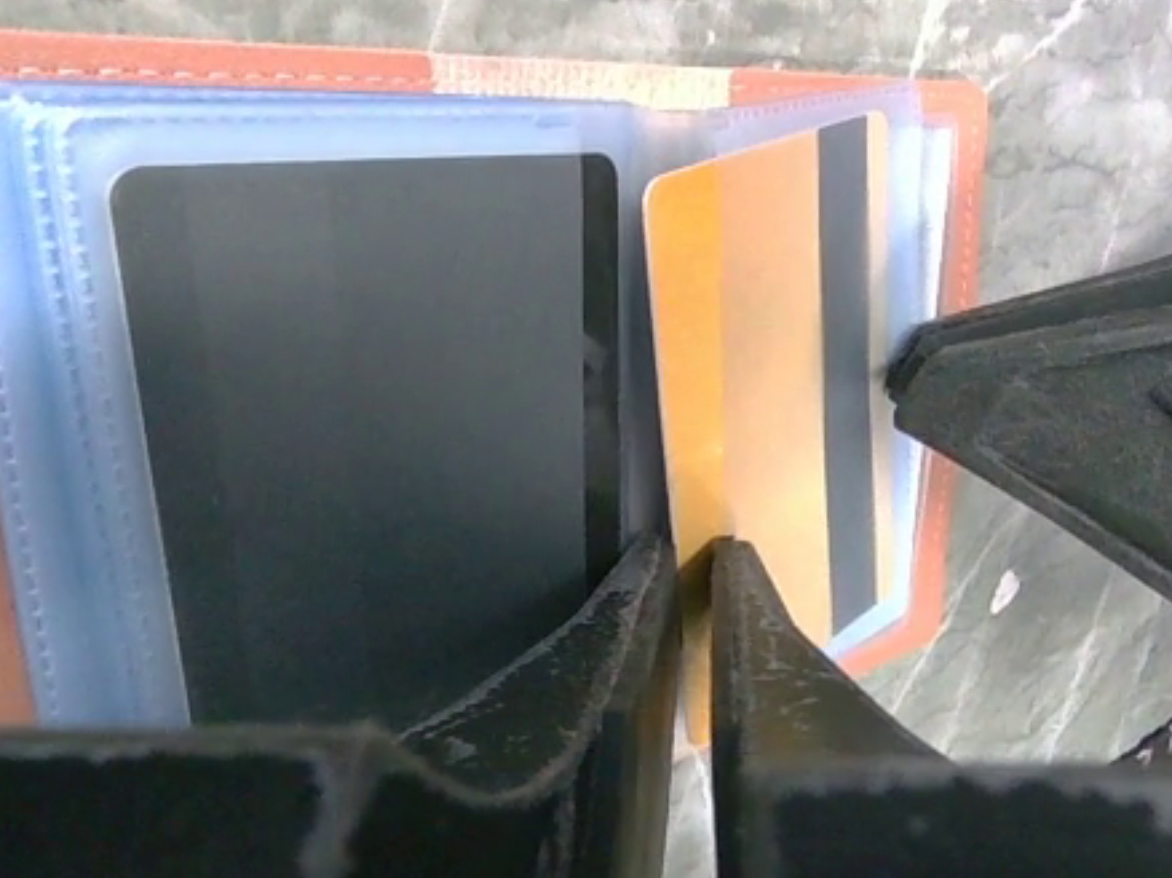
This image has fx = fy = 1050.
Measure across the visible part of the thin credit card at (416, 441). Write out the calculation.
True span ~ 5.5 cm
Endpoints: (149, 449), (620, 435)
Apparent span = sqrt((620 - 149)**2 + (449 - 435)**2) = 471 px
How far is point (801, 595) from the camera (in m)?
0.17
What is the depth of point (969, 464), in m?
0.15
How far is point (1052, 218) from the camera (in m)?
0.21
